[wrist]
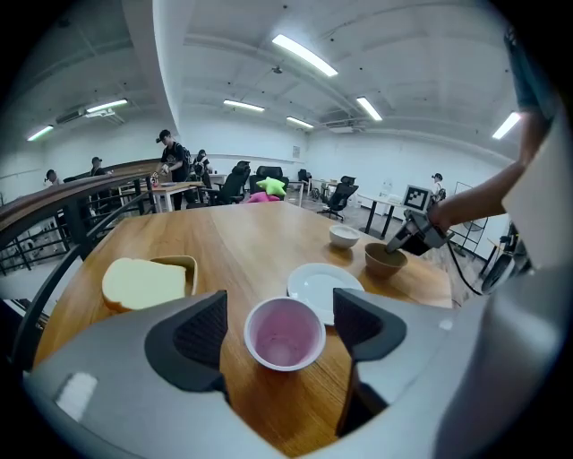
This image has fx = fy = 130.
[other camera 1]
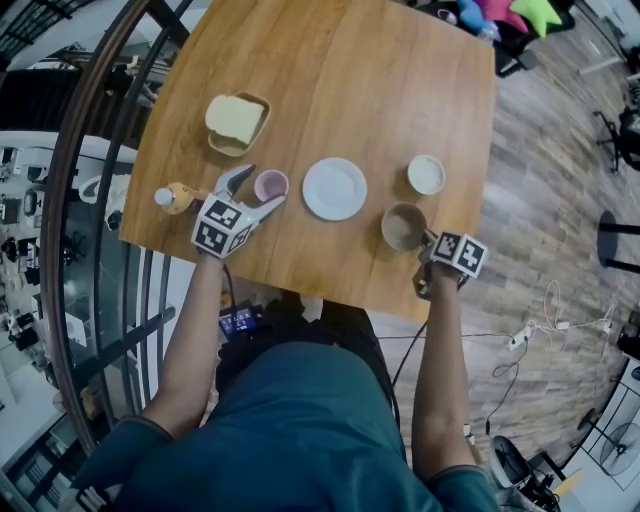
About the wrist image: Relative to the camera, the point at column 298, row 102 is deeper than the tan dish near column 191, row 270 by 12 ft.
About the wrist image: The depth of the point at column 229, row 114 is 13 ft.
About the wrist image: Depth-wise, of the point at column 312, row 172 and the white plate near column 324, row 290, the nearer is the white plate near column 324, row 290.
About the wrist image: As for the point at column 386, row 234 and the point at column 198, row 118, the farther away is the point at column 198, row 118.
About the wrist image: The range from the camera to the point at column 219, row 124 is 13 ft.
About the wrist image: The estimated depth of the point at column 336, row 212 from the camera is 11 ft.
